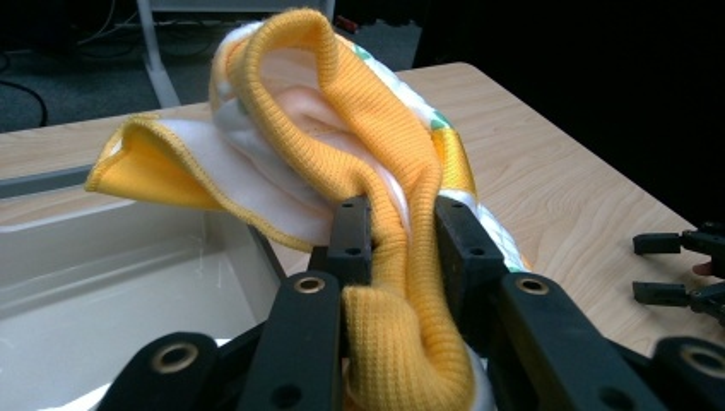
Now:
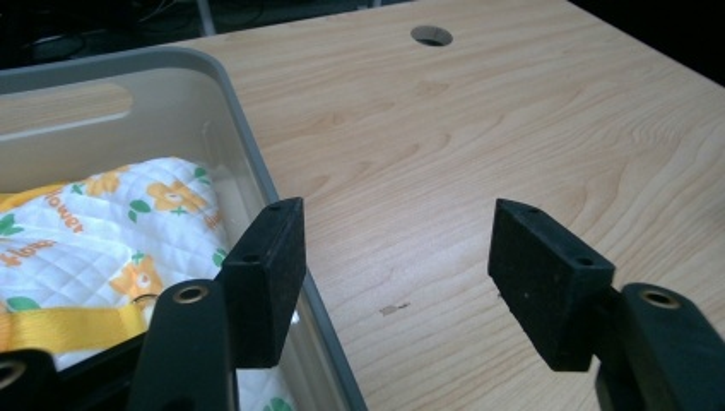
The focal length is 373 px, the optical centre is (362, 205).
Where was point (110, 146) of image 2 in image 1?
[118, 228]
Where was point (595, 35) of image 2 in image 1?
[518, 114]
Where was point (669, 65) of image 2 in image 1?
[572, 144]
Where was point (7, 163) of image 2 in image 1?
[21, 248]
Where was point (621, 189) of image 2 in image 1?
[540, 253]
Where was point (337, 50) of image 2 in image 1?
hidden
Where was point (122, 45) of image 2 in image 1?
[55, 68]
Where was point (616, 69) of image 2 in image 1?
[534, 146]
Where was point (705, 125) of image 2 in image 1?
[597, 197]
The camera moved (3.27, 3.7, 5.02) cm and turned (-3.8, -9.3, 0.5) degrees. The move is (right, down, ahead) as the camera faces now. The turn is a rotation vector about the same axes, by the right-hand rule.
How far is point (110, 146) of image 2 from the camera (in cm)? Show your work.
In image 1: (118, 228)
Lens distortion: small
Corrected for the turn = (118, 228) rotated by (3.8, 9.3, -0.5) degrees = (197, 204)
Disparity in x = 197 - 110 = 87 px
Pixels from centre = 197 - 362 = -165 px
Depth = (focal length · move right - pixels from centre · move ahead) / disparity = (373 · 3.27 - (-165) · 5.02) / 87 = (1219.71 - (-828.3)) / 87 = 2048.01 / 87 = 23.5 cm
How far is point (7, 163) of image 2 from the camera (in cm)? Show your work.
In image 1: (21, 248)
Lens distortion: small
Corrected for the turn = (21, 248) rotated by (3.8, 9.3, -0.5) degrees = (120, 222)
Disparity in x = 120 - 7 = 113 px
Pixels from centre = 120 - 362 = -242 px
Depth = (focal length · move right - pixels from centre · move ahead) / disparity = (373 · 3.27 - (-242) · 5.02) / 113 = (1219.71 - (-1214.84)) / 113 = 2434.55 / 113 = 21.5 cm
